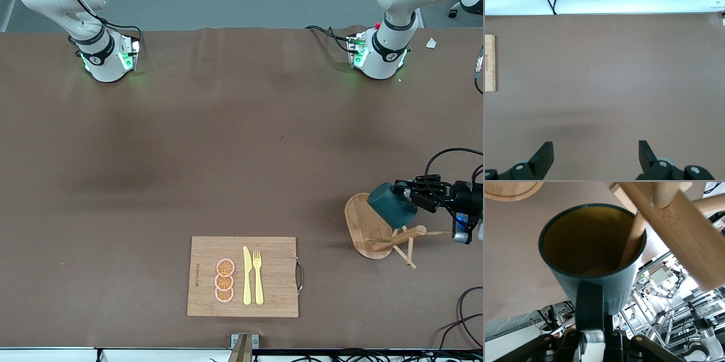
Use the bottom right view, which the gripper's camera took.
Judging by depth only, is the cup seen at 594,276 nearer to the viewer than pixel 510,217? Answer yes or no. yes
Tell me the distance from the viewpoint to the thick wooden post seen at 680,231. 8 cm
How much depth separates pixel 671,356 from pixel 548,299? 83 cm
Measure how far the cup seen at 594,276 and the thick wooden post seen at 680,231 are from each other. 5 cm
